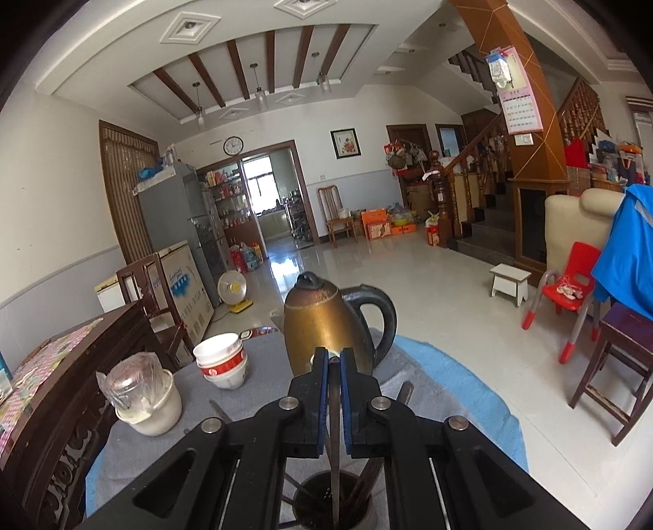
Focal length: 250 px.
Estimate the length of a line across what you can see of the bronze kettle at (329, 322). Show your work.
Physical size: about 20.4 cm
Edge pixels: (283, 324), (396, 321)
Apparent size = sqrt((396 - 283)^2 + (324 - 321)^2) = 113 px
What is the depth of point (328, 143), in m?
4.053
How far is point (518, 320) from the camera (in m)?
1.313
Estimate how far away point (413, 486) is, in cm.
4.1
